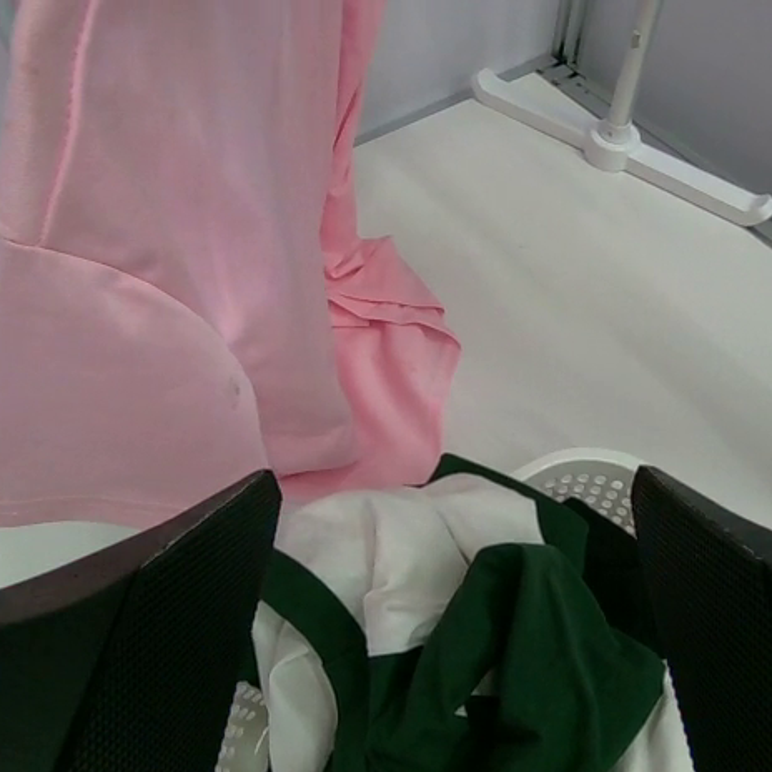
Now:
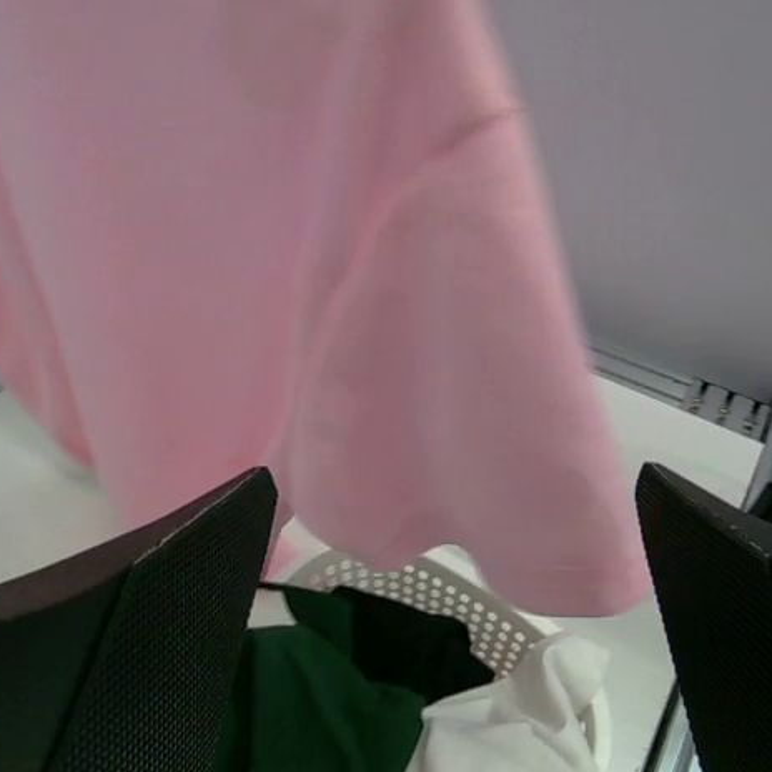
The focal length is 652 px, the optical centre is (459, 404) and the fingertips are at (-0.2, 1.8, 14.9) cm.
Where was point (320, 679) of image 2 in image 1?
[571, 613]
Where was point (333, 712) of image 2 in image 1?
[578, 650]
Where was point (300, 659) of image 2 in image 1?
[555, 586]
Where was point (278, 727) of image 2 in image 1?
[530, 652]
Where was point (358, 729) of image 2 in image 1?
[597, 675]
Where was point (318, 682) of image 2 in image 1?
[569, 616]
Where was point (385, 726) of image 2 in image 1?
[626, 683]
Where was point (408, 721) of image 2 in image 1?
[651, 685]
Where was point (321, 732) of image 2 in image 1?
[567, 670]
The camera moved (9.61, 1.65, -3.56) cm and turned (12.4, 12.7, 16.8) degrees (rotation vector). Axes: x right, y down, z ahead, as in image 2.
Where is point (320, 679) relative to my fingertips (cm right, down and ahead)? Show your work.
Same point in image 1: (571, 613)
Lens distortion: small
Without the rotation = (571, 613) rotated by (-12.4, -12.7, -16.8) degrees = (511, 749)
Disparity in x = 511 - 320 = 191 px
Pixels from centre = 511 - 459 = 52 px
Depth = (focal length * move right - pixels from centre * move ahead) / disparity = (652 * 9.61 - 52 * (-3.56)) / 191 = (6265.72 - (-185.12)) / 191 = 6450.84 / 191 = 33.8 cm
Right of the camera ~ -7.3 cm
Down from the camera ~ 14.4 cm
From the fingertips = (right, down, depth) - fingertips = (-7.3, 14.4, 33.8) - (-0.2, 1.8, 14.9) = (-7.1, 12.6, 18.9) cm
Between the fingers? no
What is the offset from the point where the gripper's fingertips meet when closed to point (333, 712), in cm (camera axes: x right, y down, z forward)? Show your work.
Same point in image 1: (578, 650)
Lens distortion: small
Without the rotation = (578, 650) rotated by (-12.4, -12.7, -16.8) degrees = (531, 787)
Disparity in x = 531 - 333 = 198 px
Pixels from centre = 531 - 459 = 72 px
Depth = (focal length * move right - pixels from centre * move ahead) / disparity = (652 * 9.61 - 72 * (-3.56)) / 198 = (6265.72 - (-256.32)) / 198 = 6522.04 / 198 = 32.9 cm
Right of the camera ~ -6.5 cm
Down from the camera ~ 15.7 cm
From the fingertips = (right, down, depth) - fingertips = (-6.5, 15.7, 32.9) - (-0.2, 1.8, 14.9) = (-6.3, 13.9, 18.0) cm
Between the fingers? no
